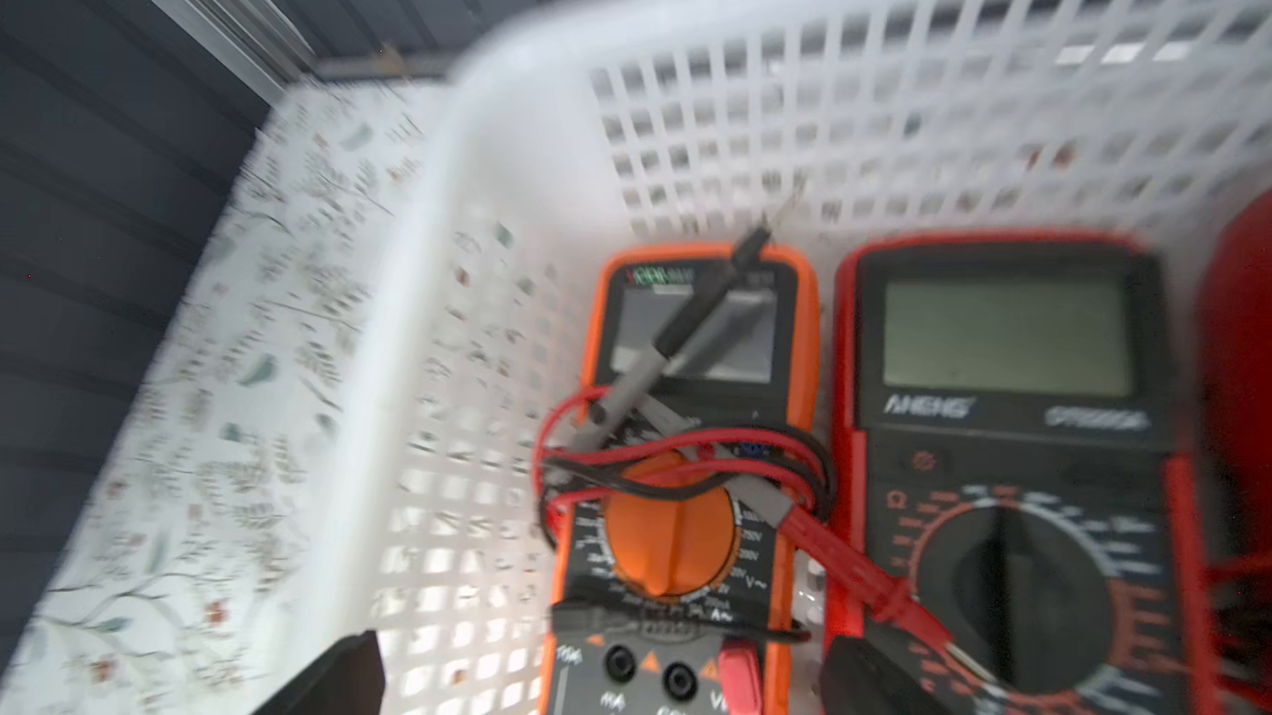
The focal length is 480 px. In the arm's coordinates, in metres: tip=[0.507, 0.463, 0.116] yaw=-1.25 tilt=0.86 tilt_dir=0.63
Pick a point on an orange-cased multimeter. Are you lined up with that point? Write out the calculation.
Orange-cased multimeter: at (690, 560)
Going straight down, the gripper lands at: (666, 637)
Gap right in the image ~ 0.009 m
Gap up in the image ~ 0.020 m
Image right, in the arm's axes = (cos(yaw), sin(yaw)) = (cos(-1.25), sin(-1.25)) = (0.315, -0.949)
Image up, in the arm's axes = (-sin(yaw), cos(yaw)) = (0.949, 0.315)
Move = gap right * image right + gap up * image up = 0.009 * (0.315, -0.949) + 0.020 * (0.949, 0.315) = (0.022, -0.002) m
Goal = tip + move = (0.507, 0.463) + (0.022, -0.002) = (0.529, 0.461) m
Length of the move = sqrt(0.022**2 + (-0.002)**2) = 0.022 m
Lined up (within 0.02 m)? 0.022 >= 0.02, so no
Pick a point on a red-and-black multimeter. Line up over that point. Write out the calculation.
Red-and-black multimeter: at (1015, 475)
Going straight down, the gripper lands at: (666, 637)
Gap right in the image ~ 0.100 m
Gap up in the image ~ 0.042 m
Image right, in the arm's axes = (cos(yaw), sin(yaw)) = (cos(-1.25), sin(-1.25)) = (0.315, -0.949)
Image up, in the arm's axes = (-sin(yaw), cos(yaw)) = (0.949, 0.315)
Move = gap right * image right + gap up * image up = 0.100 * (0.315, -0.949) + 0.042 * (0.949, 0.315) = (0.071, -0.082) m
Goal = tip + move = (0.507, 0.463) + (0.071, -0.082) = (0.578, 0.381) m
Length of the move = sqrt(0.071**2 + (-0.082)**2) = 0.108 m
Lined up to begin with (within 0.02 m)? 0.108 >= 0.02, so no
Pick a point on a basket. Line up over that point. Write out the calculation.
Basket: at (1100, 104)
Going straight down, the gripper lands at: (666, 637)
Gap right in the image ~ 0.134 m
Gap up in the image ~ 0.135 m
Image right, in the arm's axes = (cos(yaw), sin(yaw)) = (cos(-1.25), sin(-1.25)) = (0.315, -0.949)
Image up, in the arm's axes = (-sin(yaw), cos(yaw)) = (0.949, 0.315)
Move = gap right * image right + gap up * image up = 0.134 * (0.315, -0.949) + 0.135 * (0.949, 0.315) = (0.170, -0.085) m
Goal = tip + move = (0.507, 0.463) + (0.170, -0.085) = (0.677, 0.378) m
Length of the move = sqrt(0.170**2 + (-0.085)**2) = 0.190 m
Lined up to begin with (within 0.02 m)? 0.190 >= 0.02, so no
